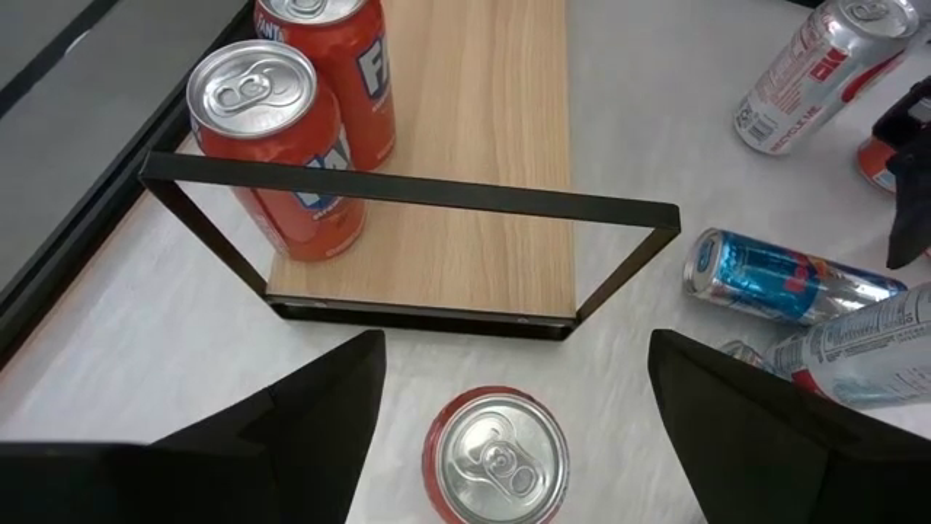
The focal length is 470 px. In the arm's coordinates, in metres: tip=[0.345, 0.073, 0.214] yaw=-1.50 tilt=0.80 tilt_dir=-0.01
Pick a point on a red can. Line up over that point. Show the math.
Red can: at (495, 459)
Going straight down, the gripper lands at: (476, 414)
Gap right in the image ≈ 0.007 m
Gap up in the image ≈ -0.018 m
Image right, in the arm's axes = (cos(yaw), sin(yaw)) = (cos(-1.50), sin(-1.50)) = (0.071, -0.997)
Image up, in the arm's axes = (-sin(yaw), cos(yaw)) = (0.997, 0.071)
Move = gap right · image right + gap up · image up = 0.007 · (0.071, -0.997) + (-0.018) · (0.997, 0.071) = (-0.017, -0.008) m
Goal = tip + move = (0.345, 0.073) + (-0.017, -0.008) = (0.328, 0.065) m
Distance to move = √((-0.017)² + (-0.008)²) = 0.019 m
Lined up before moving (within 0.02 m)? 0.019 < 0.02, so yes
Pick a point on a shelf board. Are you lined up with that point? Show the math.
Shelf board: at (466, 131)
Going straight down, the gripper lands at: (476, 414)
Gap right in the image ≈ 0.000 m
Gap up in the image ≈ 0.214 m
Image right, in the arm's axes = (cos(yaw), sin(yaw)) = (cos(-1.50), sin(-1.50)) = (0.071, -0.997)
Image up, in the arm's axes = (-sin(yaw), cos(yaw)) = (0.997, 0.071)
Move = gap right · image right + gap up · image up = 0.000 · (0.071, -0.997) + 0.214 · (0.997, 0.071) = (0.213, 0.015) m
Goal = tip + move = (0.345, 0.073) + (0.213, 0.015) = (0.558, 0.088) m
Distance to move = √(0.213² + 0.015²) = 0.214 m
Lined up (within 0.02 m)? 0.214 ≥ 0.02, so no
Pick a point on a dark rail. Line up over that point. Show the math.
Dark rail: at (408, 197)
Going straight down, the gripper lands at: (476, 414)
Gap right in the image ≈ -0.029 m
Gap up in the image ≈ 0.066 m
Image right, in the arm's axes = (cos(yaw), sin(yaw)) = (cos(-1.50), sin(-1.50)) = (0.071, -0.997)
Image up, in the arm's axes = (-sin(yaw), cos(yaw)) = (0.997, 0.071)
Move = gap right · image right + gap up · image up = -0.029 · (0.071, -0.997) + 0.066 · (0.997, 0.071) = (0.064, 0.034) m
Goal = tip + move = (0.345, 0.073) + (0.064, 0.034) = (0.409, 0.107) m
Distance to move = √(0.064² + 0.034²) = 0.072 m
Lined up before moving (within 0.02 m)? 0.072 ≥ 0.02, so no
